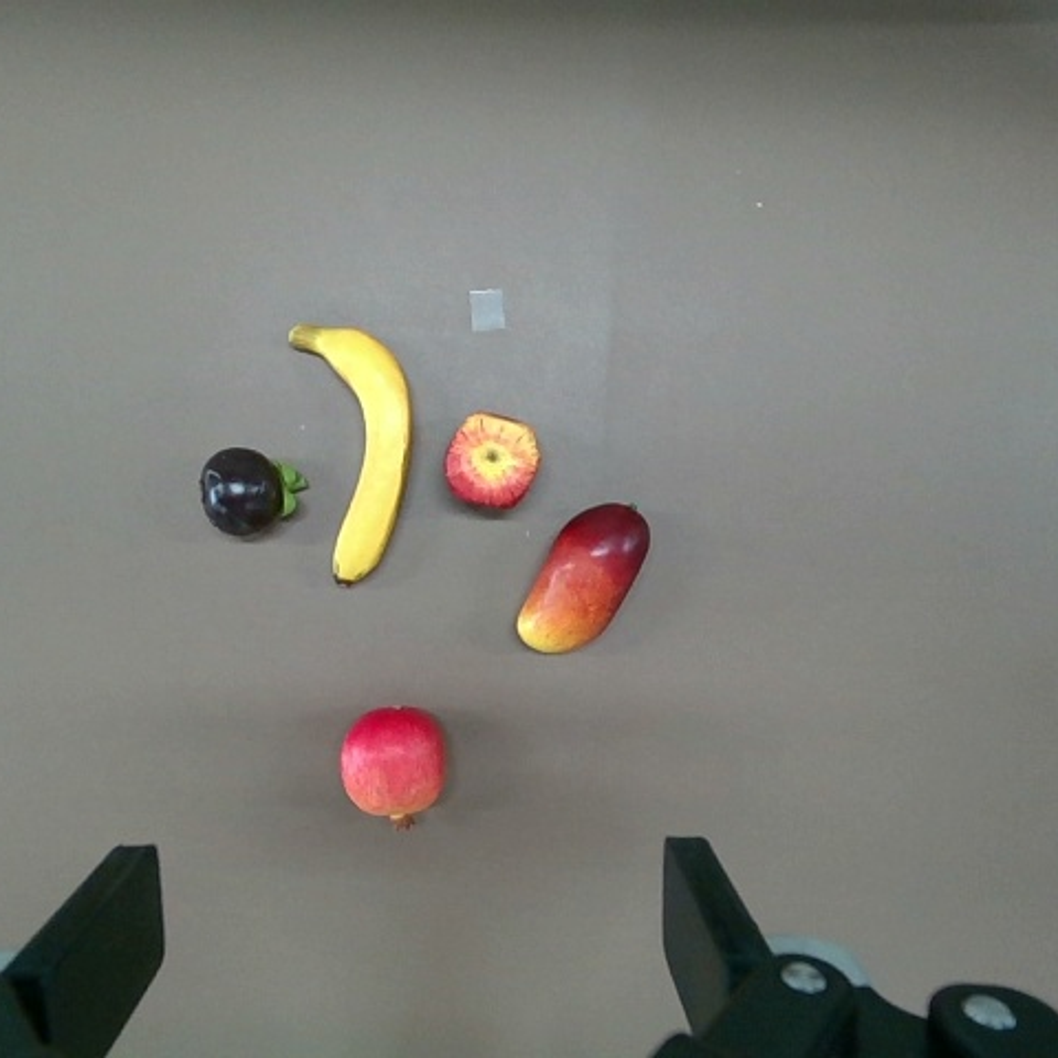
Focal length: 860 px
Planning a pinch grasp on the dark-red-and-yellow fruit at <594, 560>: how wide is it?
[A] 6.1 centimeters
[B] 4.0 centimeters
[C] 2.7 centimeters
A
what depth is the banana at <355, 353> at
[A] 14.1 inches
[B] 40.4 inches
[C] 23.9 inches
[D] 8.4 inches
C
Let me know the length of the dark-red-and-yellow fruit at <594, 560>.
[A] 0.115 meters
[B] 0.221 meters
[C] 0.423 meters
A
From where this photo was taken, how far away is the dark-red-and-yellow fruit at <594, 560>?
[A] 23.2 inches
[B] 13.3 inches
A
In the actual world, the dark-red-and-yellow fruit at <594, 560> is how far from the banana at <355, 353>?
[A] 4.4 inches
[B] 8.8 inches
B
